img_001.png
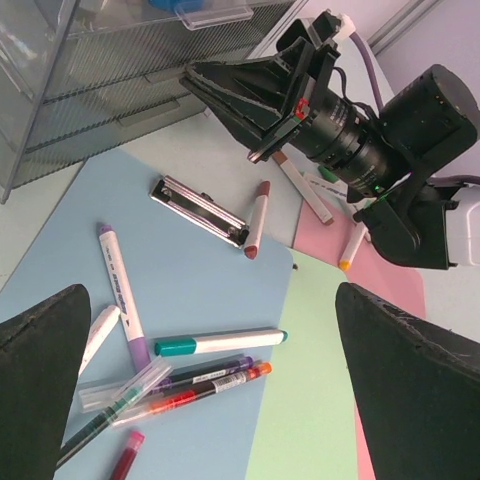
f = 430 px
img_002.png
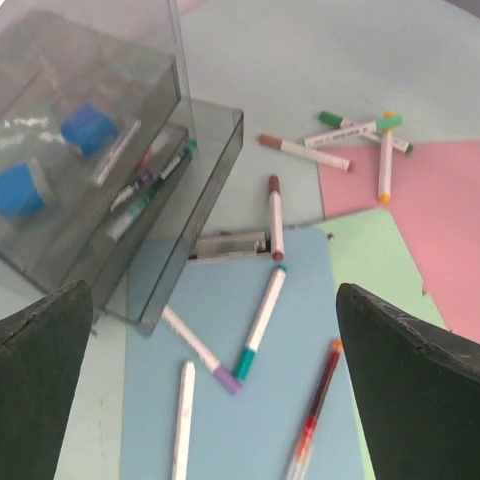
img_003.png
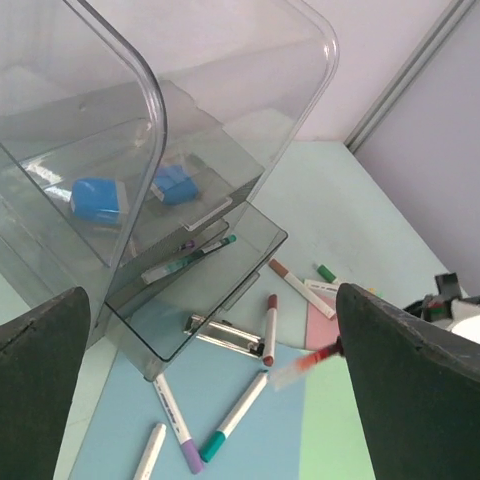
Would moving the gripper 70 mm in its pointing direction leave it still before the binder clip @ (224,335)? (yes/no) Yes.
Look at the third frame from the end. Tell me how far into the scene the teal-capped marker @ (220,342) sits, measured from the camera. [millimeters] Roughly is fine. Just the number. 344
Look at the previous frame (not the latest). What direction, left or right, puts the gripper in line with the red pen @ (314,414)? right
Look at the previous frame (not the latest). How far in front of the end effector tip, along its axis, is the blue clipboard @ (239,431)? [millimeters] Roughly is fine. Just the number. 35
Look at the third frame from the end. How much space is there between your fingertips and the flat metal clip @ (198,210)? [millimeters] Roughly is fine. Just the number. 250
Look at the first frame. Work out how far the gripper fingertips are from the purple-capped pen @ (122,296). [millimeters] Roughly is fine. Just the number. 186
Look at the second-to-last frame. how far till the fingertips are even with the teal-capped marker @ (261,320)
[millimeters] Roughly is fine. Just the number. 131
